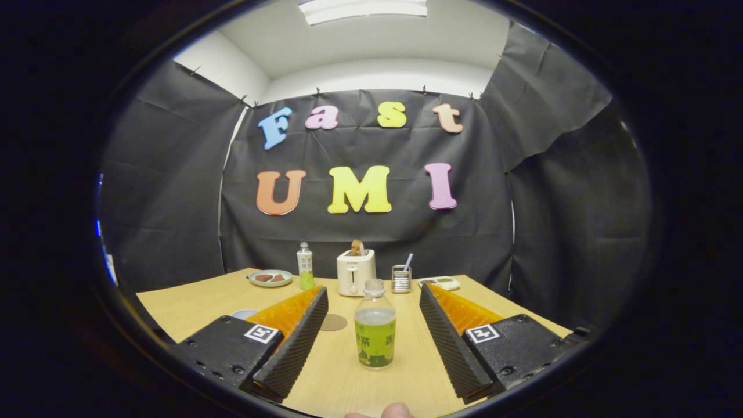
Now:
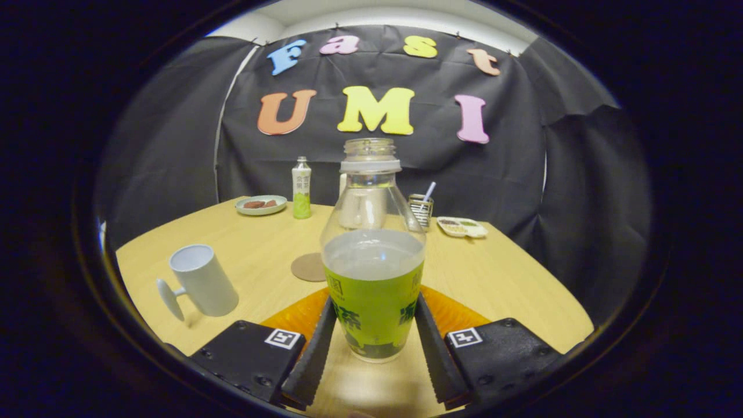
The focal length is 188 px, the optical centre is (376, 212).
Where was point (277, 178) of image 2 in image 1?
[279, 255]
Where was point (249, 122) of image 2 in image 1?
[249, 199]
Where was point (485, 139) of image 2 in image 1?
[453, 204]
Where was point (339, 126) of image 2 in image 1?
[329, 209]
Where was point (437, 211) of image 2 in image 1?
[417, 275]
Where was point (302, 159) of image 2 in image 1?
[304, 244]
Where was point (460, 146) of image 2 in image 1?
[432, 214]
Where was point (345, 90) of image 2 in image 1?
[330, 172]
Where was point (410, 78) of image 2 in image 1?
[385, 153]
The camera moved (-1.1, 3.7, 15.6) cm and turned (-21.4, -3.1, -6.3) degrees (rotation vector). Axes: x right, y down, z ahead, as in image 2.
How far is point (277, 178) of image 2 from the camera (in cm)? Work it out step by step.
Same point in image 1: (279, 255)
Lens distortion: too large to triangulate
Estimated depth ≈ 78.1 cm
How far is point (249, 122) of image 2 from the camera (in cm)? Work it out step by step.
Same point in image 1: (249, 199)
Lens distortion: too large to triangulate
Estimated depth ≈ 70.1 cm
